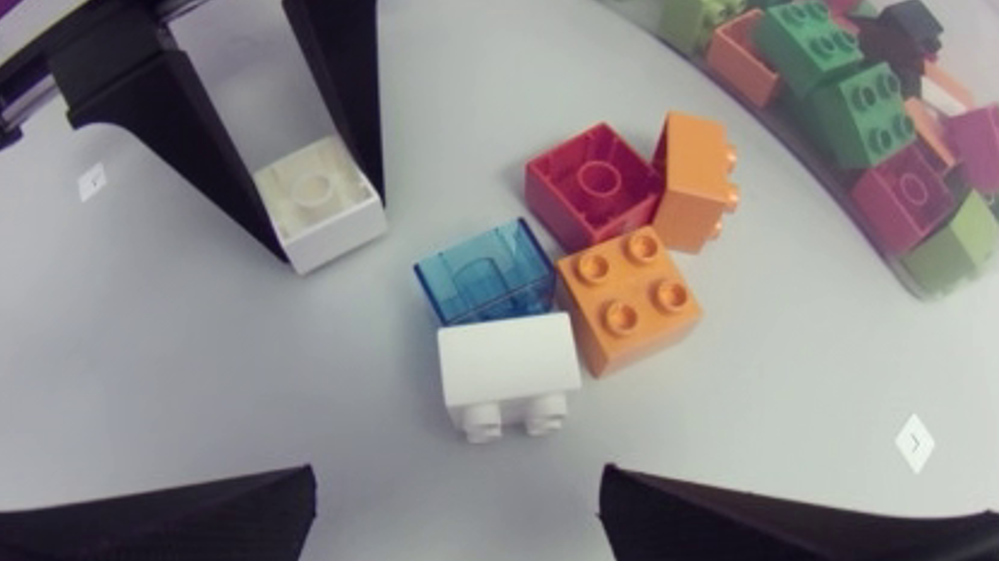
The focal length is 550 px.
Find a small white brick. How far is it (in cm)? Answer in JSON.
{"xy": [504, 357], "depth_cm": 12.7}
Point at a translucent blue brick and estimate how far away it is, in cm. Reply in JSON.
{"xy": [489, 280], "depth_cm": 14.6}
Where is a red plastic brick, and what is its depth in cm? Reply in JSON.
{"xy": [590, 184], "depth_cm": 16.1}
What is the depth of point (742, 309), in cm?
15.9
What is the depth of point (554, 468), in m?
0.147
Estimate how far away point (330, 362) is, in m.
0.163
